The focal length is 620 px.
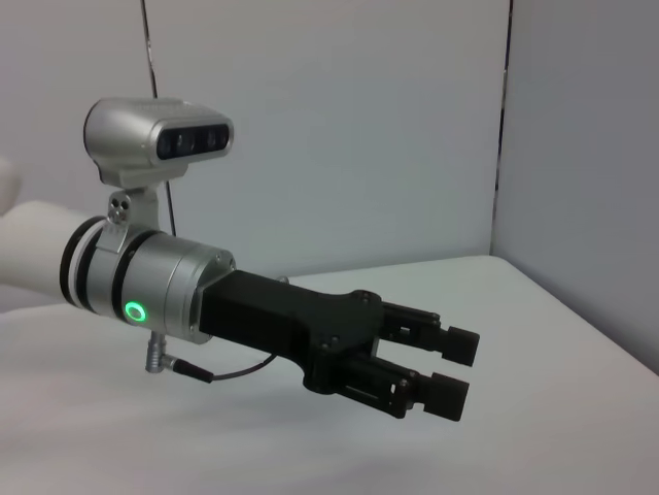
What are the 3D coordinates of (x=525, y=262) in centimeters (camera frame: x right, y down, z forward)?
(23.4, 1.6, 77.5)

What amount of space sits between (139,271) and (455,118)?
1.641ft

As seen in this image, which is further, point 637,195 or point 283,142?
point 283,142

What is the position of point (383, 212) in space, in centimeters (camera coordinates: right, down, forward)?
(6.0, -4.6, 78.9)

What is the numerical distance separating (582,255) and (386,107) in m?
0.273

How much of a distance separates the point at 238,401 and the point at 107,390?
0.123m

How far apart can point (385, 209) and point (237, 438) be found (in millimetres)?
378

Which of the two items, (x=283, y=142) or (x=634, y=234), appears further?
(x=283, y=142)

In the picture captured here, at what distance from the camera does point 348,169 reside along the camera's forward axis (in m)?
0.750

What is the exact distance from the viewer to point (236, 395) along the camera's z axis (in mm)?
554

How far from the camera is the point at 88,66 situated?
2.074 ft

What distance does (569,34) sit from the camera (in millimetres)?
631

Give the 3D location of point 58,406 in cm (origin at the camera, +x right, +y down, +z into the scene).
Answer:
(-24.1, 13.6, 54.6)

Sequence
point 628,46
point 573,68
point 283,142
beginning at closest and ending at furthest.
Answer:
point 628,46, point 573,68, point 283,142

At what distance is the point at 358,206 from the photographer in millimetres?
776

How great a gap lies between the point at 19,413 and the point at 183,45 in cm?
38.3

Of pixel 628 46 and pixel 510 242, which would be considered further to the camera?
pixel 510 242

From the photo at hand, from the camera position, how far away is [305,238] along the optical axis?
77.3 centimetres

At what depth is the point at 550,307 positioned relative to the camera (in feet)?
2.266

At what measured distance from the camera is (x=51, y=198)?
26.56 inches

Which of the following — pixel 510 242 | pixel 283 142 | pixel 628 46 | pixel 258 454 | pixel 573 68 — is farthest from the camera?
pixel 510 242

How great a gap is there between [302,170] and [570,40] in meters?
0.317

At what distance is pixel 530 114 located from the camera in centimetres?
71.5
